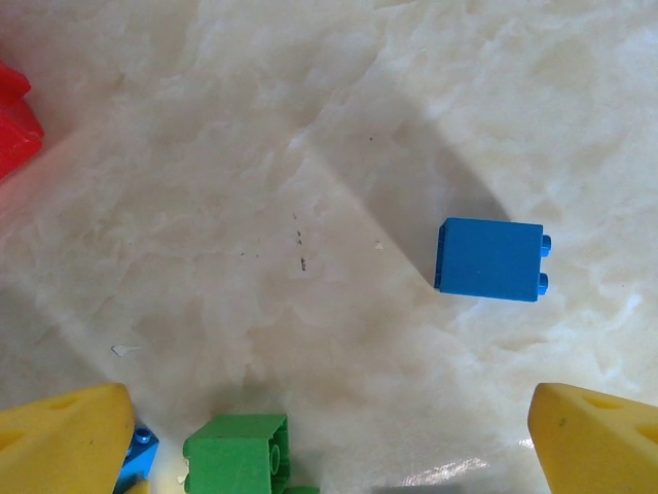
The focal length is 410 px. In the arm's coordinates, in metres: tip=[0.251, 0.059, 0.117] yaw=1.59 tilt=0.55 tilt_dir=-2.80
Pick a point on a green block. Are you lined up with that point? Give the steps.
Green block: pixel (242, 452)
Going straight down, the gripper lands at: (373, 337)
Offset right in the image ≈ -0.056 m
Offset up in the image ≈ -0.047 m
Image right, in the arm's axes = (cos(yaw), sin(yaw)) = (cos(1.59), sin(1.59)) = (-0.019, 1.000)
Image up, in the arm's axes = (-sin(yaw), cos(yaw)) = (-1.000, -0.019)
Move = offset right × image right + offset up × image up = -0.056 × (-0.019, 1.000) + (-0.047) × (-1.000, -0.019) = (0.048, -0.055) m
New position = tip + move = (0.251, 0.059) + (0.048, -0.055) = (0.299, 0.004) m
Length of the move = √(0.048² + (-0.055)²) = 0.073 m
Lined up (within 0.02 m)? 0.073 ≥ 0.02, so no
